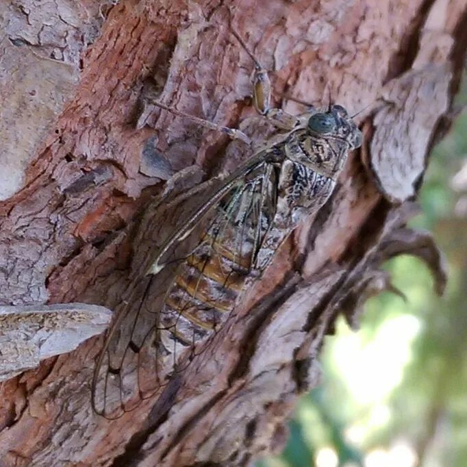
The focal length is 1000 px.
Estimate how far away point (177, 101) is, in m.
0.09
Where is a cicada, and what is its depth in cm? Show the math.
Position in the image: (218, 246)
Edges: (95, 410), (331, 106)
Apparent size = sqrt((331 - 95)^2 + (410 - 106)^2) = 385 px
Real size ≈ 3.6 cm
Depth = focal length * real size / apparent size = 1000 * 3.6 / 385 = 9.4 cm
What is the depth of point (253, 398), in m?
0.09
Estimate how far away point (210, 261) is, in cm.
9.5
